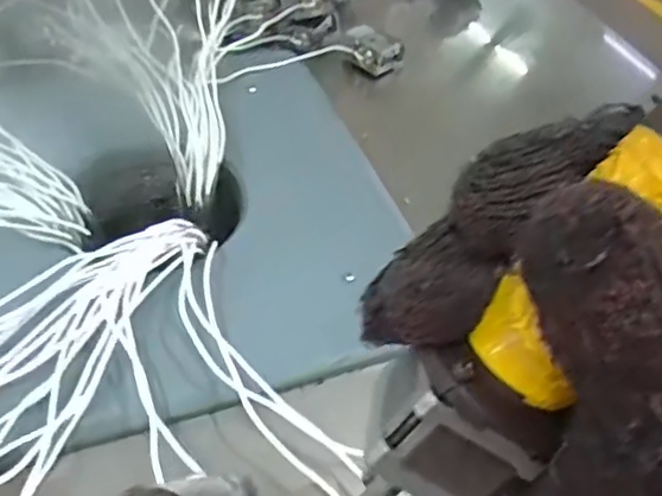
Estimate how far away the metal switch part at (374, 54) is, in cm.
63.2
